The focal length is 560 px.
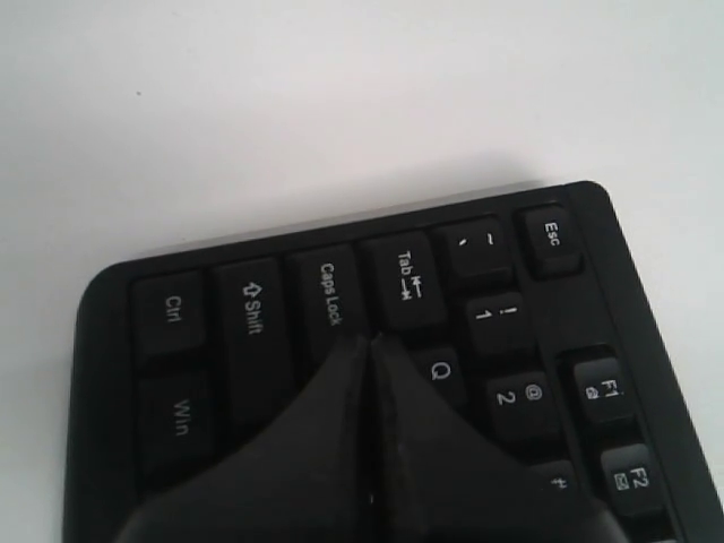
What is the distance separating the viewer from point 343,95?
0.177 meters

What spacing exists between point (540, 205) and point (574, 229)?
0.034 feet

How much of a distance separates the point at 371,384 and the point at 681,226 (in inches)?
4.59

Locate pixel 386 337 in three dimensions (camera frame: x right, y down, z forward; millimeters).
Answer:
(5, 18, 115)

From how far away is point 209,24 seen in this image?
184mm

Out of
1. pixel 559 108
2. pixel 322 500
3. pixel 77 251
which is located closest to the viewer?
pixel 322 500

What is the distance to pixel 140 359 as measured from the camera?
130 mm

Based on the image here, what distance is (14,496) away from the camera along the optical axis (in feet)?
0.441

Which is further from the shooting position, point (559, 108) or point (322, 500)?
point (559, 108)

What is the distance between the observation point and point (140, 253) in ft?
0.514

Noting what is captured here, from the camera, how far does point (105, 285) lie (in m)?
0.138

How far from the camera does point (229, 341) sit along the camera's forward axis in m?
0.129

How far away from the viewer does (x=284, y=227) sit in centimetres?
16.1

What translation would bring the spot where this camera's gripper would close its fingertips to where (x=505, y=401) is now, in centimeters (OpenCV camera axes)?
(3.0, 0.0, 0.5)

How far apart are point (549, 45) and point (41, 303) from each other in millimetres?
172

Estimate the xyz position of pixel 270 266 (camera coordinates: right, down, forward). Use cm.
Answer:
(-2.2, 0.4, 13.6)

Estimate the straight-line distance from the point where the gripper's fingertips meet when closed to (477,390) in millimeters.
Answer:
26

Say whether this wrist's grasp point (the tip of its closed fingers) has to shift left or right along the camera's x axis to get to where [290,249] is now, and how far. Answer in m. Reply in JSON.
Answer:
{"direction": "left", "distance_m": 0.020}

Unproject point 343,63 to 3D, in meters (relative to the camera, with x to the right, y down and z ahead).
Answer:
(-0.006, -0.060, 0.181)

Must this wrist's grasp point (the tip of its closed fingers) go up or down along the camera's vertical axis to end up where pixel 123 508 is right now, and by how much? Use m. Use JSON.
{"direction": "down", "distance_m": 0.022}

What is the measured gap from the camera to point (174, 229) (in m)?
0.160

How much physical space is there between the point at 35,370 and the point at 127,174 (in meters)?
0.059

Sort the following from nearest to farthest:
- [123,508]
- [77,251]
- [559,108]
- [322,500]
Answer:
1. [322,500]
2. [123,508]
3. [77,251]
4. [559,108]

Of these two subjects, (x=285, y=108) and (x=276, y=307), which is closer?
(x=276, y=307)

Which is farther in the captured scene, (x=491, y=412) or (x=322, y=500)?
(x=491, y=412)

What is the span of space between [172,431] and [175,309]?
0.090ft

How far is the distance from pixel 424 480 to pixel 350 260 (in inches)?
3.07
